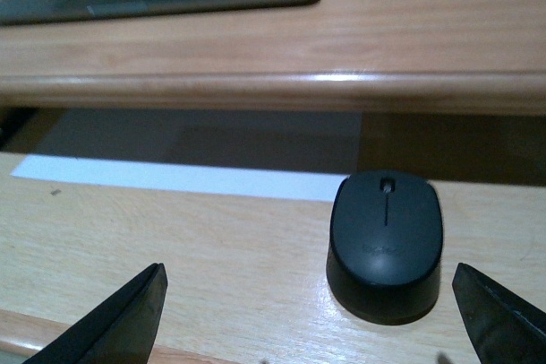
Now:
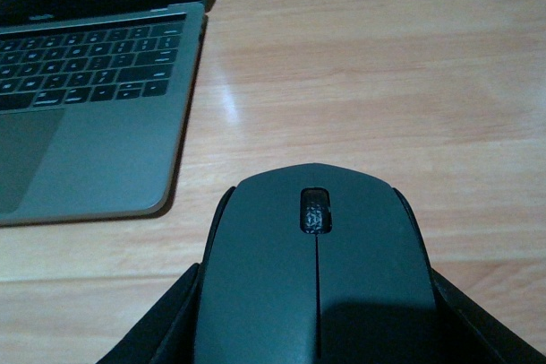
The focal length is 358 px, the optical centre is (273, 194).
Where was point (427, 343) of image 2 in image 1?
on the gripper
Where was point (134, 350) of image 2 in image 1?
on the gripper
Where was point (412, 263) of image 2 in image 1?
on the gripper
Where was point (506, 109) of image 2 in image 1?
out of view
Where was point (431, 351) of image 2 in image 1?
on the gripper
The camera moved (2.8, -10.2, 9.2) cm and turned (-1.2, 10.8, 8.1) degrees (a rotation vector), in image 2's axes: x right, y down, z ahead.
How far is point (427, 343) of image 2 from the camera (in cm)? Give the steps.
Match in image 1: it moves with the camera, so can't triangulate
Depth by eye ≈ 7.5 cm
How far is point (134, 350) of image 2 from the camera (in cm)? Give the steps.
Match in image 1: it moves with the camera, so can't triangulate
Depth by eye ≈ 6.7 cm
